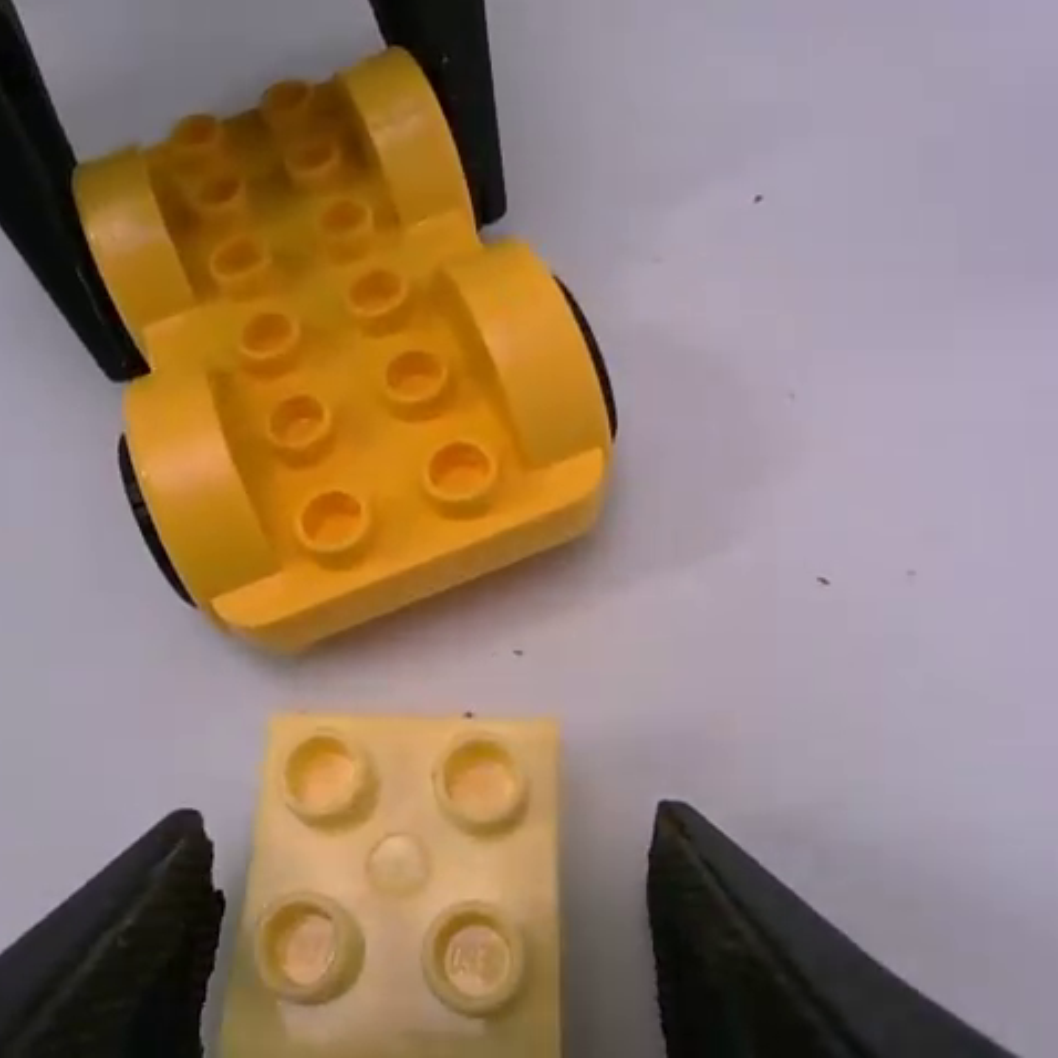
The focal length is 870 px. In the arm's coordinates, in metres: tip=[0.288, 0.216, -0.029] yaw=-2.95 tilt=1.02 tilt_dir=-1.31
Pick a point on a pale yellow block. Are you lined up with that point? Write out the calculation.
Pale yellow block: pixel (403, 866)
Where the gripper would land if it went straight down: (431, 855)
Gap right in the picture ≈ -0.002 m
Gap up in the picture ≈ -0.003 m
Picture right, in the arm's axes = (cos(yaw), sin(yaw)) = (cos(-2.95), sin(-2.95)) = (-0.982, -0.190)
Picture up, in the arm's axes = (-sin(yaw), cos(yaw)) = (0.190, -0.982)
Move = gap right * picture right + gap up * picture up = -0.002 * (-0.982, -0.190) + (-0.003) * (0.190, -0.982) = (0.001, 0.003) m
Goal = tip + move = (0.288, 0.216) + (0.001, 0.003) = (0.289, 0.219) m
Length of the move = sqrt(0.001^2 + 0.003^2) = 0.003 m
Lined up (within 0.02 m)? 0.003 < 0.02, so yes
